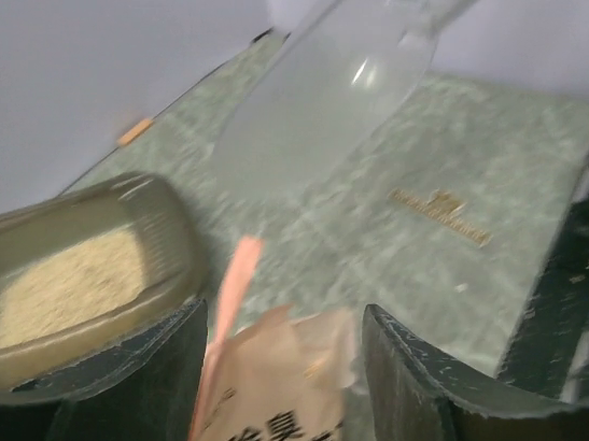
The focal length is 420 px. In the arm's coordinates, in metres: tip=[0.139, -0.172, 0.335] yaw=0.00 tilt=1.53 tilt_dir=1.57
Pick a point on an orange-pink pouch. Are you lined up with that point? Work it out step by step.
Orange-pink pouch: pixel (271, 429)
Going straight down, the gripper lands at: (327, 439)
Error right in the picture ≈ -0.034 m
Error up in the picture ≈ 0.001 m
Picture right, in the arm's axes = (cos(yaw), sin(yaw)) = (cos(0.00), sin(0.00)) = (1.000, 0.000)
Picture up, in the arm's axes = (-sin(yaw), cos(yaw)) = (0.000, 1.000)
Move = error right × picture right + error up × picture up = -0.034 × (1.000, 0.000) + 0.001 × (0.000, 1.000) = (-0.034, 0.001) m
Target = tip + move = (0.139, -0.172) + (-0.034, 0.001) = (0.105, -0.171) m
Length of the move = √((-0.034)² + 0.001²) = 0.034 m
Lined up (within 0.02 m)? 0.034 ≥ 0.02, so no
